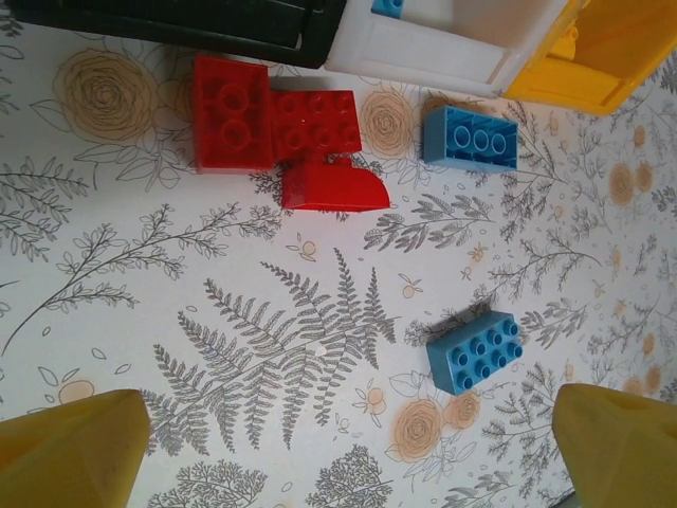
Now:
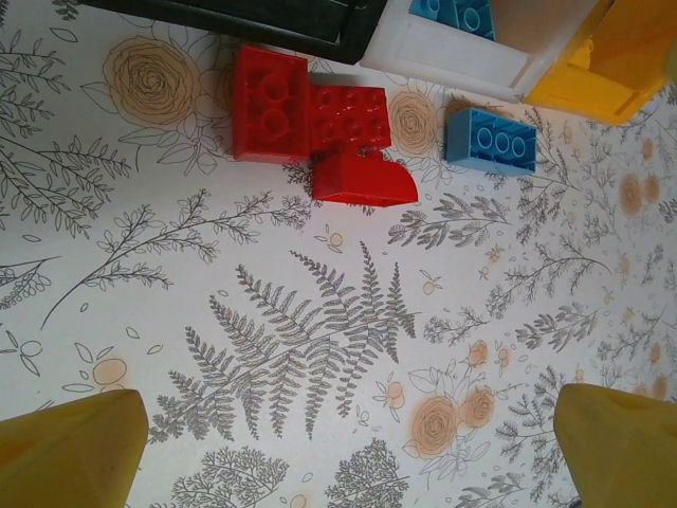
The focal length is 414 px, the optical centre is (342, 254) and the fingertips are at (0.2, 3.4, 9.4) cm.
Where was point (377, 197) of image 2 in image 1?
[347, 205]
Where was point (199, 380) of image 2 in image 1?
[170, 397]
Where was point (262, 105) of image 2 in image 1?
[222, 116]
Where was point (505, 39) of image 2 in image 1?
[478, 34]
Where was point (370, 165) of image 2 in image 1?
[339, 172]
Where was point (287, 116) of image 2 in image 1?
[248, 127]
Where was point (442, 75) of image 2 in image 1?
[413, 75]
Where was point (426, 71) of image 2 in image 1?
[395, 71]
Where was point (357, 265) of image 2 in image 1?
[331, 272]
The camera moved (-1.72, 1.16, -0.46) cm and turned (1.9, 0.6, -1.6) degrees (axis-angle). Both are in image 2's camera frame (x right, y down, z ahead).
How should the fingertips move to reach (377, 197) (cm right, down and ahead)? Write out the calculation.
In image 1: (347, 205)
Lens distortion: small
With the camera's turn undone = (347, 205) rotated by (-1.9, -0.6, 1.6) degrees = (344, 219)
Shift in x = 344 - 377 = -33 px
Pixels from centre = 344 - 342 = 2 px
Depth = (focal length * move right - pixels from centre * move ahead) / shift = (414 * (-1.72) - 2 * (-0.46)) / (-33) = (-712.08 - (-0.92)) / (-33) = -711.16 / (-33) = 21.6 cm
Right of the camera = (x - centre x) * depth / focal length = (377 - 342) * 21.6 / 414 = 1.8 cm
Down from the camera = (y - centre y) * depth / focal length = (197 - 254) * 21.6 / 414 = -3.0 cm
Offset = (right, down, depth) - fingertips = (1.8, -3.0, 21.6) - (0.2, 3.4, 9.4) = (1.6, -6.4, 12.2) cm
Would the fingertips close on that exact spot? no
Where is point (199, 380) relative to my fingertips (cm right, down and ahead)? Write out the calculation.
In image 1: (170, 397)
Lens distortion: small
With the camera's turn undone = (170, 397) rotated by (-1.9, -0.6, 1.6) degrees = (159, 408)
Shift in x = 159 - 199 = -40 px
Pixels from centre = 159 - 342 = -183 px
Depth = (focal length * move right - pixels from centre * move ahead) / shift = (414 * (-1.72) - (-183) * (-0.46)) / (-40) = (-712.08 - 84.18) / (-40) = -796.26 / (-40) = 19.9 cm
Right of the camera = (x - centre x) * depth / focal length = (199 - 342) * 19.9 / 414 = -6.9 cm
Down from the camera = (y - centre y) * depth / focal length = (380 - 254) * 19.9 / 414 = 6.1 cm
Offset = (right, down, depth) - fingertips = (-6.9, 6.1, 19.9) - (0.2, 3.4, 9.4) = (-7.1, 2.7, 10.5) cm
Would the fingertips close on that exact spot? no
